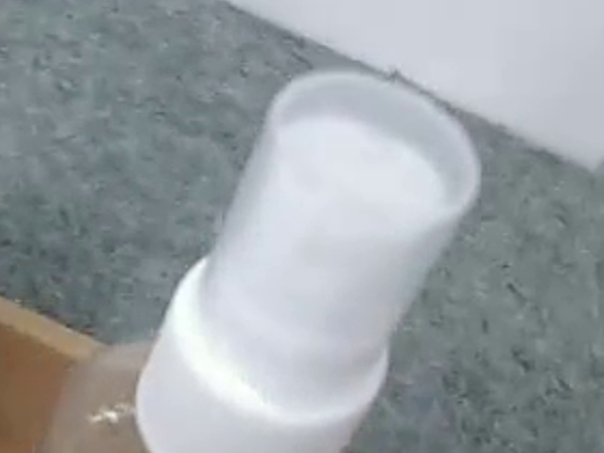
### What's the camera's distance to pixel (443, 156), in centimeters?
9.1

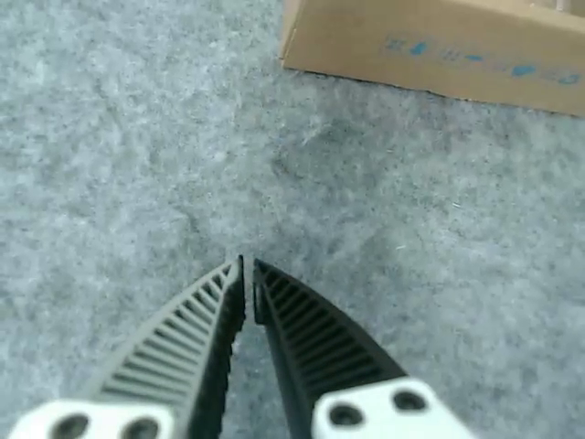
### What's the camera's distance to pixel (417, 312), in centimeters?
16.8

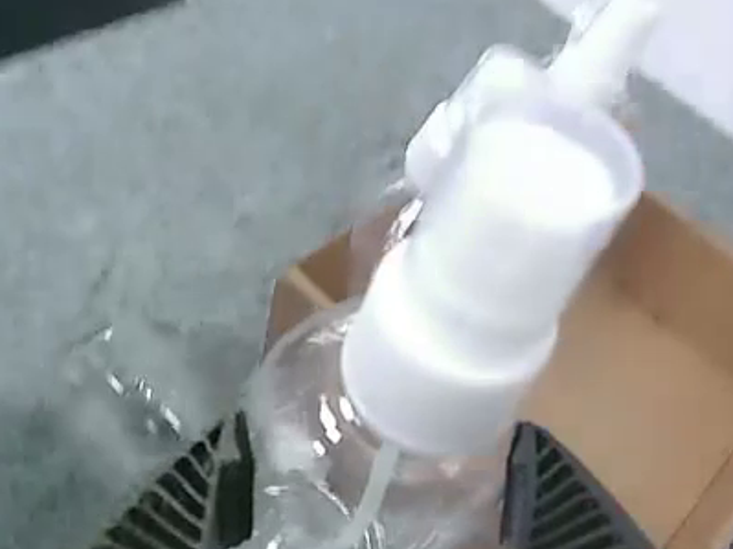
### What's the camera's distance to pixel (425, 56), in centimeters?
45.6

